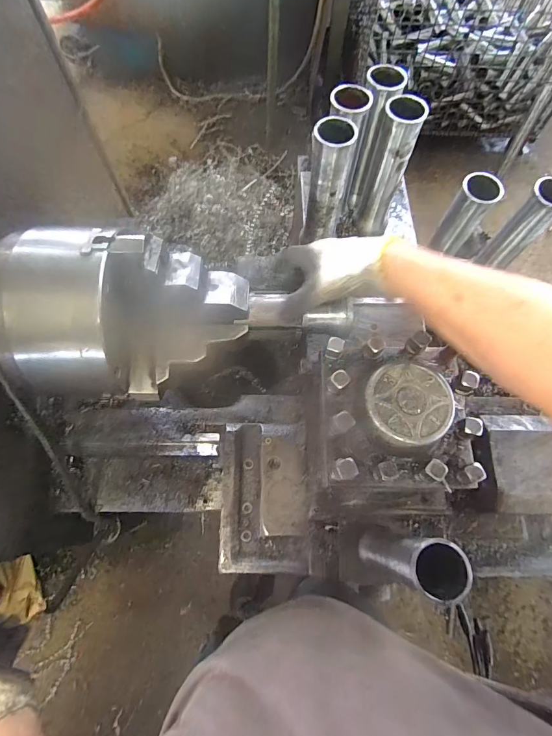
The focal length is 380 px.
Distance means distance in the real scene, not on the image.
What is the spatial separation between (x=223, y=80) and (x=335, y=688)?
98.05 inches

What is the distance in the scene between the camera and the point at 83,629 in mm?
1186

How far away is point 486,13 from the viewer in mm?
1537

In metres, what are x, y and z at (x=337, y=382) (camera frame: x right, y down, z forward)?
(0.060, 0.014, 0.367)

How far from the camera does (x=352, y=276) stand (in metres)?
0.37

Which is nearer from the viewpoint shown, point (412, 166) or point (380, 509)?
point (380, 509)

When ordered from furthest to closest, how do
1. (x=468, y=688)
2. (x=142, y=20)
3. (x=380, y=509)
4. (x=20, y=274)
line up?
(x=142, y=20)
(x=380, y=509)
(x=20, y=274)
(x=468, y=688)

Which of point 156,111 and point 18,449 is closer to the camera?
point 18,449

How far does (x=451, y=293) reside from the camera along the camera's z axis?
31.5 centimetres

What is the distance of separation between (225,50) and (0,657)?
2471 mm

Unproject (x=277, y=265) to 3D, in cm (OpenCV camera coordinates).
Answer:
(0.2, -13.3, 48.8)

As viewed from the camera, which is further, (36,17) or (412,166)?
(412,166)

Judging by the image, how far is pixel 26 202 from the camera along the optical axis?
56.5 cm

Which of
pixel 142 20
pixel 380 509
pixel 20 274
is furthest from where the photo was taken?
pixel 142 20

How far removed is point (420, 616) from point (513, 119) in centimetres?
207.8

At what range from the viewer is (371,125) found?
0.52m

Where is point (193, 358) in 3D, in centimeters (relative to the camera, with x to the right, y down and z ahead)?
(-9.8, -1.1, 44.7)

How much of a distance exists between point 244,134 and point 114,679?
2.32 m

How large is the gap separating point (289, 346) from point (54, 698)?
1294 millimetres

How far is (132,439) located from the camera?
1.872ft

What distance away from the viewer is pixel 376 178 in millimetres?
535

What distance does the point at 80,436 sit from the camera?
1.886 feet

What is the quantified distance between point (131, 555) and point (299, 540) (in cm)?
100.2
